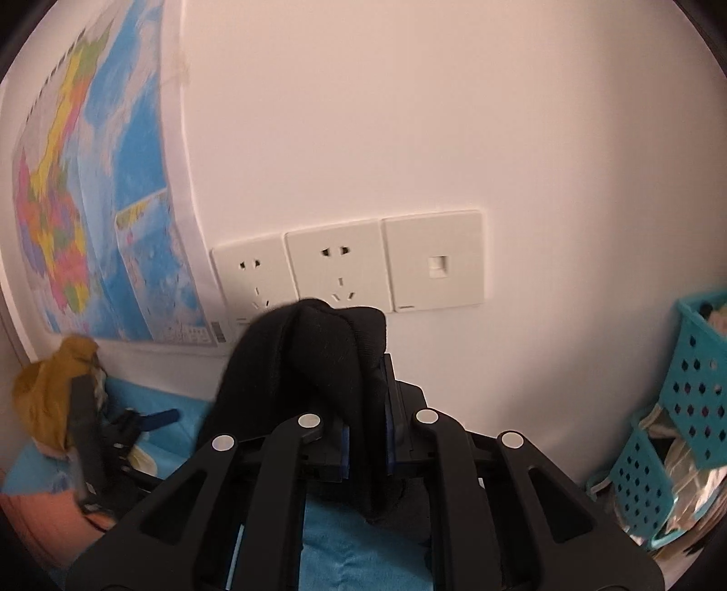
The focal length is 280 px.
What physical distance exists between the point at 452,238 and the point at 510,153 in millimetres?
87

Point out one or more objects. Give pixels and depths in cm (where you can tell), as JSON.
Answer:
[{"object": "black garment", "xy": [318, 364]}, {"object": "white wall", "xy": [455, 114], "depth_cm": 17.4}]

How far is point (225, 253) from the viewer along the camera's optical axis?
25.7 cm

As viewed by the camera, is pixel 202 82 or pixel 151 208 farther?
pixel 151 208

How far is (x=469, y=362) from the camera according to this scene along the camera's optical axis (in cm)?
25.4

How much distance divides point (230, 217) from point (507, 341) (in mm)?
289

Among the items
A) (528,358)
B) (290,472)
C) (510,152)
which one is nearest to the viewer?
(290,472)

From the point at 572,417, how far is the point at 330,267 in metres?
0.34

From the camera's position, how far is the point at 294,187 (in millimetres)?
221

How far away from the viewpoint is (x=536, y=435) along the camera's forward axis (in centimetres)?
27.4

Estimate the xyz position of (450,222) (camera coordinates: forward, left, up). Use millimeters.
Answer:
(209, -70, 57)

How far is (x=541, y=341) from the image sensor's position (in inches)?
9.08

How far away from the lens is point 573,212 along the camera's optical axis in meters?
0.18

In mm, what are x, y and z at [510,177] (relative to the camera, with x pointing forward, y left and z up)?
(185, -117, 92)

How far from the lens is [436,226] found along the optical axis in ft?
0.70

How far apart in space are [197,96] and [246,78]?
0.06 m

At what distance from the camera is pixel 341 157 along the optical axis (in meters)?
0.20
